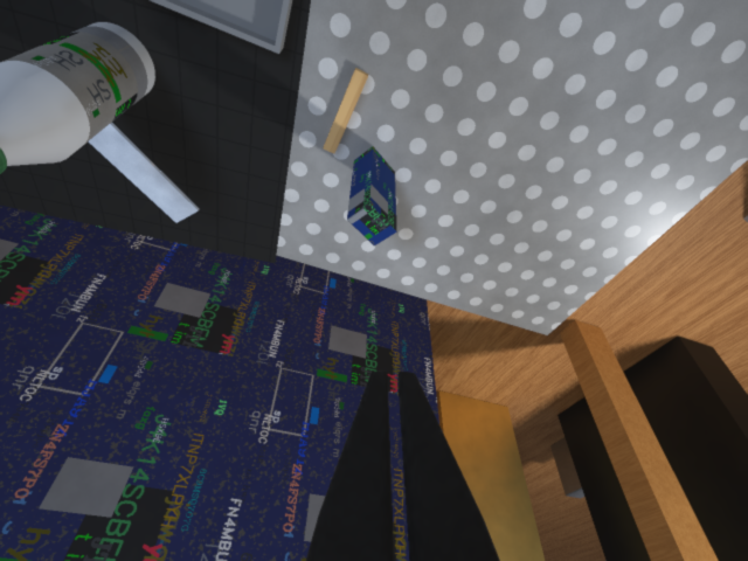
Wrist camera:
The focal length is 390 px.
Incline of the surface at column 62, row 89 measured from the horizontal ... 90°
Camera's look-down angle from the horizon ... 46°
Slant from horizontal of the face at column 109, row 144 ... 0°
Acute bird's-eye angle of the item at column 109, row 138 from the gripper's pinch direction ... 59°
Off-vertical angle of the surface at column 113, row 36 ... 0°
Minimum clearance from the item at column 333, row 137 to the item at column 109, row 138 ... 161 millimetres
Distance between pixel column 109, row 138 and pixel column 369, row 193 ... 264 millimetres
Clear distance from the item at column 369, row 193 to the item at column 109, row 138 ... 182 millimetres
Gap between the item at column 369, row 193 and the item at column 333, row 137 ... 20 millimetres
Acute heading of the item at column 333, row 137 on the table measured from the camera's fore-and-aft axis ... 24°
